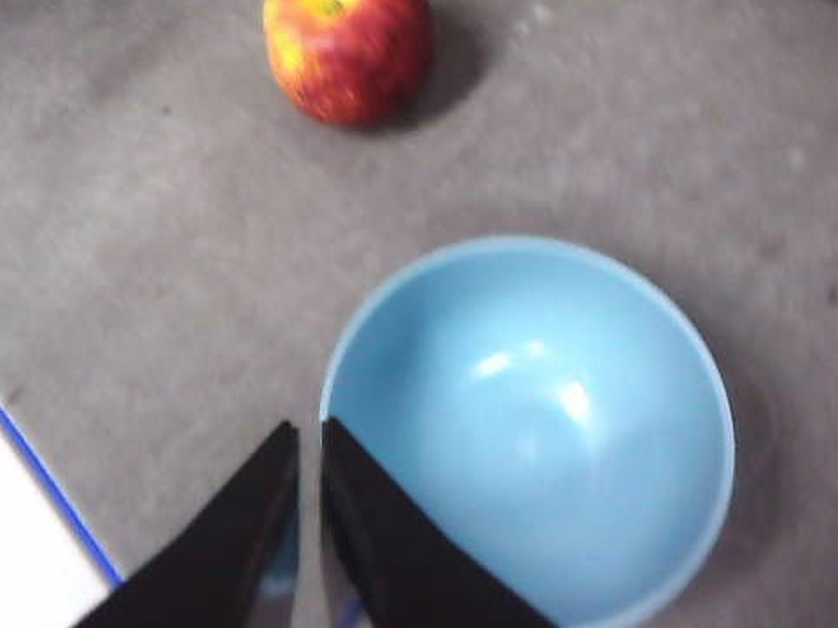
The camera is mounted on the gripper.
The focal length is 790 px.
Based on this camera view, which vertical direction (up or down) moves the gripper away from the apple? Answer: Down
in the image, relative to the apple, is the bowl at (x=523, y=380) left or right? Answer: Right
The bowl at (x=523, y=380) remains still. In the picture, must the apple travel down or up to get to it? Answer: Down
